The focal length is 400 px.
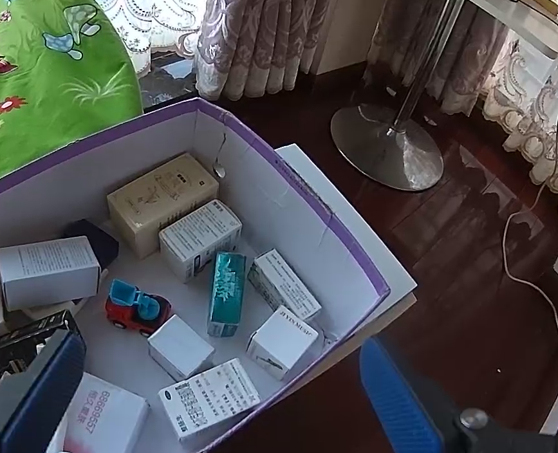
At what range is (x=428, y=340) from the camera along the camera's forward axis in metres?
0.94

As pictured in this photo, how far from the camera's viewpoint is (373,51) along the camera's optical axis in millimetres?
1485

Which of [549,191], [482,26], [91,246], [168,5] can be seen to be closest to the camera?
[91,246]

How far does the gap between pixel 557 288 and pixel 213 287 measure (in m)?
1.30

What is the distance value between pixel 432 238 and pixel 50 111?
1.08 metres

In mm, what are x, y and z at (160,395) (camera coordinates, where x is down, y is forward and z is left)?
(125, 263, 84)

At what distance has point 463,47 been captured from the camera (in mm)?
1263

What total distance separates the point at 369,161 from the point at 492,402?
81.8cm

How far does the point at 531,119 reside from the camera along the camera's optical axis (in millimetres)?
1214

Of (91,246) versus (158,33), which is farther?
(158,33)

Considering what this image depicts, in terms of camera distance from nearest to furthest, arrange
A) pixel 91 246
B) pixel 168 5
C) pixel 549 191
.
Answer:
pixel 91 246
pixel 168 5
pixel 549 191

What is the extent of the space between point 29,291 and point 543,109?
1.53m

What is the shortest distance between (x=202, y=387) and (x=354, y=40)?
141.3 cm

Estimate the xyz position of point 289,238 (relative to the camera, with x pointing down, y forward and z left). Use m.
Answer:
(0.010, 0.349, -0.009)

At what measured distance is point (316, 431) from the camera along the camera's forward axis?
75.2 cm

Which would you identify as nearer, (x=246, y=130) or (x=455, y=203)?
(x=246, y=130)

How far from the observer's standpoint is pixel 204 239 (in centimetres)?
34.5

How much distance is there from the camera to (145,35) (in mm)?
958

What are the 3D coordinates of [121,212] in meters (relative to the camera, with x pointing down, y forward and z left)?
(-0.012, 0.330, 0.138)

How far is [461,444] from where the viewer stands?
0.07 meters

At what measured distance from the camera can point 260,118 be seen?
4.180ft

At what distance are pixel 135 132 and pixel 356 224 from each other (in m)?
0.26

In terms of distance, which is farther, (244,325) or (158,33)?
(158,33)
